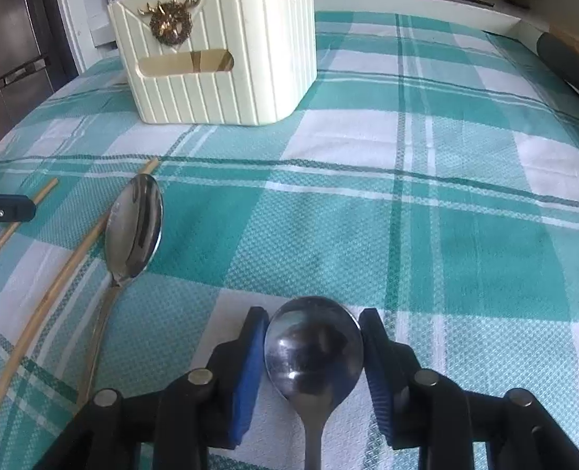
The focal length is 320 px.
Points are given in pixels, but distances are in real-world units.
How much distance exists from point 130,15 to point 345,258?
0.801ft

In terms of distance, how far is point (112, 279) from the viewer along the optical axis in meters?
0.161

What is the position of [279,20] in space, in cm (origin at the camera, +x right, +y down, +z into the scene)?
(-0.9, -15.1, 19.1)

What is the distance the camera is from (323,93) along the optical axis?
0.278m

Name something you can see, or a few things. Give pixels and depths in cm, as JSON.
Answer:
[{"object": "spoon", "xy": [313, 350], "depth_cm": 10.5}]

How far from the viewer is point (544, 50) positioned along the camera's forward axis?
0.319 meters

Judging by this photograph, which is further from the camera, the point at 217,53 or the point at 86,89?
the point at 86,89

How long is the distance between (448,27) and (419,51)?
0.630 ft

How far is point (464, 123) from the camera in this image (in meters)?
0.229

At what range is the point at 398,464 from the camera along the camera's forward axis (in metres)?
0.091

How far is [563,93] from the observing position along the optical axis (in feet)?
0.918

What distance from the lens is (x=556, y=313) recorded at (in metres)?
0.117

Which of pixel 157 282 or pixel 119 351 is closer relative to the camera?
pixel 119 351

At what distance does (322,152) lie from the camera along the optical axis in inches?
8.43

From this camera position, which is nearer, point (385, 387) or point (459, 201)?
point (385, 387)

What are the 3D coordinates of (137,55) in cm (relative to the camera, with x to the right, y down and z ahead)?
(-13.0, -14.9, 21.8)

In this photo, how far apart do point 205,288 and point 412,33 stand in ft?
1.632

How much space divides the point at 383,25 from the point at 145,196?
1.644 feet
